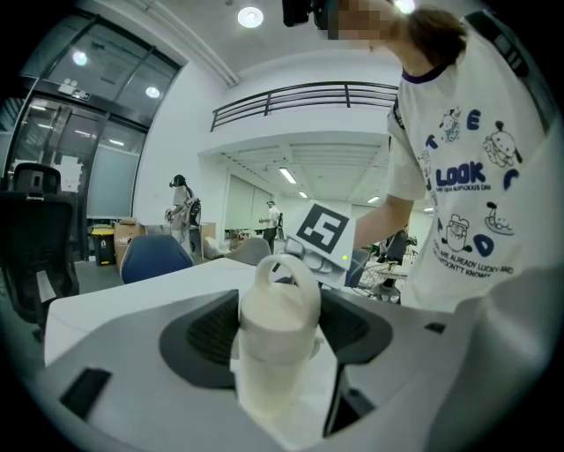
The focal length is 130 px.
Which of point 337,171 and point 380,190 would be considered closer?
point 337,171

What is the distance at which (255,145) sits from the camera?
2.338m

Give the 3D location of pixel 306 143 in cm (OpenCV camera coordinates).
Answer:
(53.7, -169.1, 243.4)

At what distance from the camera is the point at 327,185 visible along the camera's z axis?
4.767 metres

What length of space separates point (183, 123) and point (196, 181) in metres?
1.361

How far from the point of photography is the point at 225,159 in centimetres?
336.9

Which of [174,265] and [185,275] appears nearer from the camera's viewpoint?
[185,275]

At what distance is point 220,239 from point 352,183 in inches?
184.26

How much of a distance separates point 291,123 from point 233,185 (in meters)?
2.713

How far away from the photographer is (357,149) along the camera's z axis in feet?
7.547

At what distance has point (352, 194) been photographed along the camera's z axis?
4717mm

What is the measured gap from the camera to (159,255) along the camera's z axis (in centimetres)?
60.6

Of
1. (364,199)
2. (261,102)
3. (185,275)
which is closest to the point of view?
(185,275)

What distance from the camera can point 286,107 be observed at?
6.639ft

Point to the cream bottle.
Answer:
(275, 340)

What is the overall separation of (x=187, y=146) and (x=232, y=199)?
2007mm

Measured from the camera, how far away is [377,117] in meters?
1.423

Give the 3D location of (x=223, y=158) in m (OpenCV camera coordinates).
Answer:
(-1.583, -1.886, 3.307)
